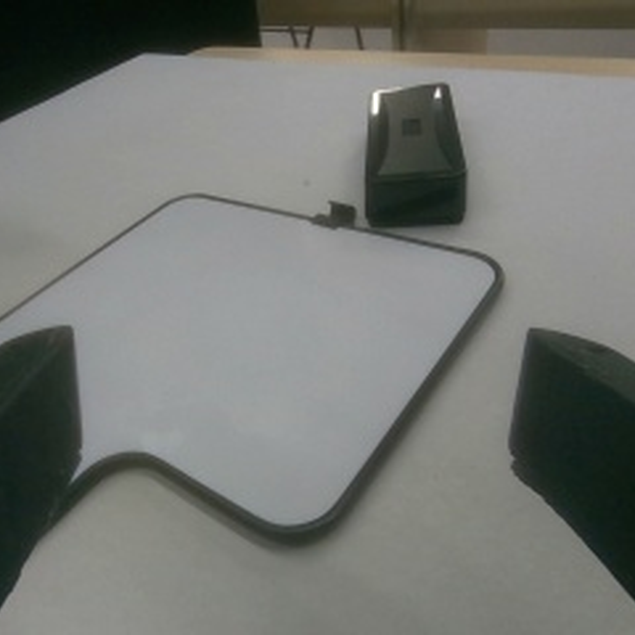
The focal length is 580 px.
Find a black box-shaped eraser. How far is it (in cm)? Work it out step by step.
Location: (414, 152)
Endpoints: (366, 154), (461, 154)
Size in pixels = 461 - 366 = 95 px
True size ≈ 4.8 cm
Depth = focal length × true size / size in pixels = 580 × 4.8 / 95 = 29.3 cm
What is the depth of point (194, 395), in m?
0.227
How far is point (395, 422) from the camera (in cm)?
19.7
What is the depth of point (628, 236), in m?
0.263
